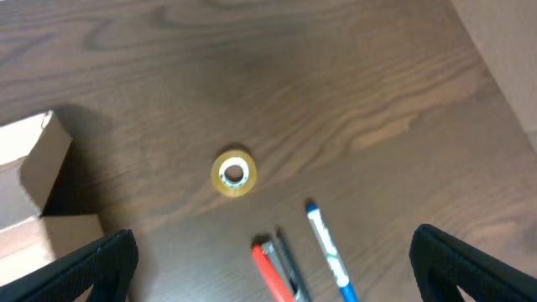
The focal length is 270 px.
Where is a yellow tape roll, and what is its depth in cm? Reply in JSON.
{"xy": [233, 188], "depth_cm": 32.6}
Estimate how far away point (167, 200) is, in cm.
33.0
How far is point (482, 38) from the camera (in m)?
0.433
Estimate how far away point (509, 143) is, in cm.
40.7
